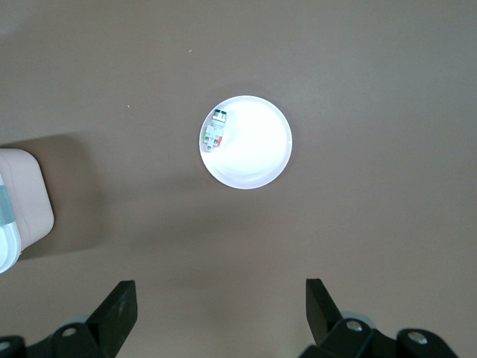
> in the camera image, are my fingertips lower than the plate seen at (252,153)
yes
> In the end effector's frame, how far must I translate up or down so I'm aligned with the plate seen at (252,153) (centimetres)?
up by 6.4
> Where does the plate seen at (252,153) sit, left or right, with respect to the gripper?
right
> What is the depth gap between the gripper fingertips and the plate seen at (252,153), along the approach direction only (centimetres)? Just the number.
44.0
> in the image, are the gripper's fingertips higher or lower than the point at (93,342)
higher
